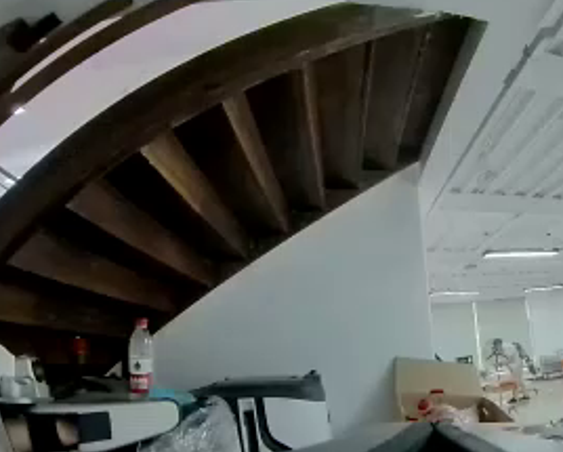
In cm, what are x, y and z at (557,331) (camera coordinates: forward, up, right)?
(409.8, -194.2, 492.5)

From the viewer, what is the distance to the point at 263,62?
97.5 centimetres

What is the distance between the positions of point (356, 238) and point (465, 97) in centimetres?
109.5

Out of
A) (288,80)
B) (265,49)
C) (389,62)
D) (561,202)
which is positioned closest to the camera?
(265,49)

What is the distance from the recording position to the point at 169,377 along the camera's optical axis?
77.98 inches

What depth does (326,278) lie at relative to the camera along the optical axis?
6.559 feet

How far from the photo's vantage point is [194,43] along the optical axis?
1.048m

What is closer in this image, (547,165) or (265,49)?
(265,49)

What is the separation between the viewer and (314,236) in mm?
2090

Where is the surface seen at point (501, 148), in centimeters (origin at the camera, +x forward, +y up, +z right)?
(196.3, 64.8, 155.3)

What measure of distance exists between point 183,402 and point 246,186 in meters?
0.937

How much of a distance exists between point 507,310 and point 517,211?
315.3 cm

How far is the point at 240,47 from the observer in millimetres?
1012

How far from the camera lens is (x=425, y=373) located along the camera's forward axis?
1.643 meters

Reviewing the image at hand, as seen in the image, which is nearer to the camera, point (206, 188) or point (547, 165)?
point (206, 188)

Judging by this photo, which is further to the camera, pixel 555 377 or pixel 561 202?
pixel 555 377

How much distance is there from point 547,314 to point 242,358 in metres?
5.737

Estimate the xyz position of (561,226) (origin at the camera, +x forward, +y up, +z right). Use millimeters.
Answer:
(2841, 104, 3321)

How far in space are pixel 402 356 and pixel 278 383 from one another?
848mm

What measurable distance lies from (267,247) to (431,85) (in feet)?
4.412

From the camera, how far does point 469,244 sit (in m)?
3.675

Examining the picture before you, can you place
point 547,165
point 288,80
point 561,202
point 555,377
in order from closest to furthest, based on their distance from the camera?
point 288,80 → point 547,165 → point 561,202 → point 555,377

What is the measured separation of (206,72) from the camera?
0.991 metres
